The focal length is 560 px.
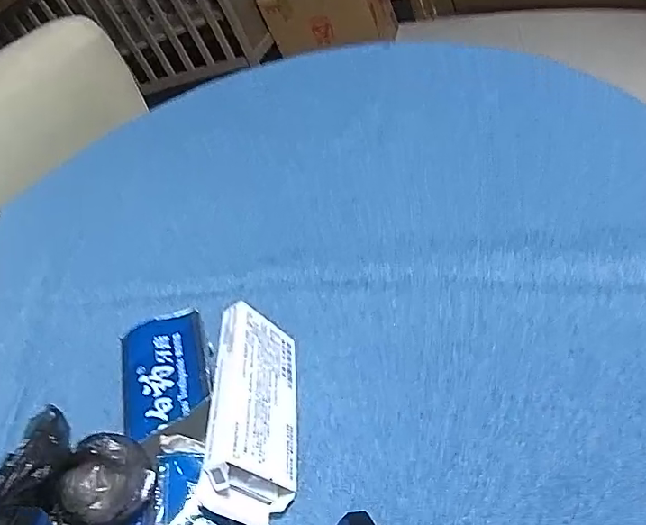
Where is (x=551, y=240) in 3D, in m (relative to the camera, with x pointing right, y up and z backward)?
(0.148, 0.019, -0.336)

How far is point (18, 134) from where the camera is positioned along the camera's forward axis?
753 mm

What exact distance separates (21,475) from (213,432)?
9.2 centimetres

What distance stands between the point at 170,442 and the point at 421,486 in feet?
0.410

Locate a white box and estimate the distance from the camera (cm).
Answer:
[255,410], 26.7 cm

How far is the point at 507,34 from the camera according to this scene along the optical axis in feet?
6.776

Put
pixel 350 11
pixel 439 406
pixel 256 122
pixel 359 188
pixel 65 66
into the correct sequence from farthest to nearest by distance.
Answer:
pixel 350 11 → pixel 65 66 → pixel 256 122 → pixel 359 188 → pixel 439 406

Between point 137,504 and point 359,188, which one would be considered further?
point 359,188

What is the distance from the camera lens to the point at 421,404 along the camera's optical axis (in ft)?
0.911

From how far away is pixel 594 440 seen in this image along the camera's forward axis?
234 mm

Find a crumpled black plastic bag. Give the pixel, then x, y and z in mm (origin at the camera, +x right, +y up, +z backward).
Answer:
[77, 483], at (-109, -99, -218)

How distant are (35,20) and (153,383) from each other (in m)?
2.307

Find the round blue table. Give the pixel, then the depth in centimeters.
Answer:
(492, 294), 31.9 centimeters

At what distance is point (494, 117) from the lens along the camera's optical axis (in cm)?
46.1

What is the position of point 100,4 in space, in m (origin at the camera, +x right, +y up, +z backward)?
(-0.805, 1.075, -1.936)

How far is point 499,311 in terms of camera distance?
0.309m

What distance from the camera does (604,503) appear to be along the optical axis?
210 mm

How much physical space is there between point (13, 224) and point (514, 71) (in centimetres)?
60.9

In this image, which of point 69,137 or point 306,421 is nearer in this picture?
point 306,421

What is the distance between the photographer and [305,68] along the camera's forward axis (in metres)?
0.664

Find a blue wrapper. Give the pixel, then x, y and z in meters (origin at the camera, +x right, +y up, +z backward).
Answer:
(168, 366), at (-0.086, -0.058, -0.295)
